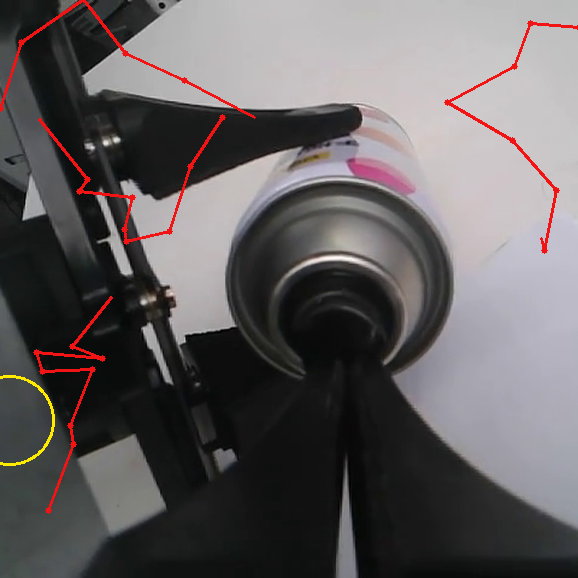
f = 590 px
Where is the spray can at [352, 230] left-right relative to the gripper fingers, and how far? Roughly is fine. 2 millimeters to the right.
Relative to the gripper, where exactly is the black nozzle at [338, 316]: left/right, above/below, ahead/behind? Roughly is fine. 1 millimeter to the left, 18 millimeters up and 17 millimeters forward.
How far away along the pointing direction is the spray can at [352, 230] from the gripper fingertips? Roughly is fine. 32 millimeters.
